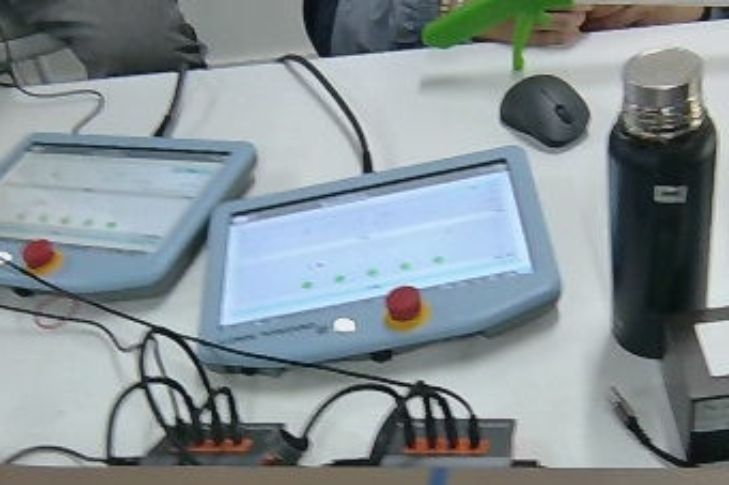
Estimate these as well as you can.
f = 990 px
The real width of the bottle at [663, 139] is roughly 2.4 inches.
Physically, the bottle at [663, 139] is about 7.9 inches in length.
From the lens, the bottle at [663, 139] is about 23.2 inches away.
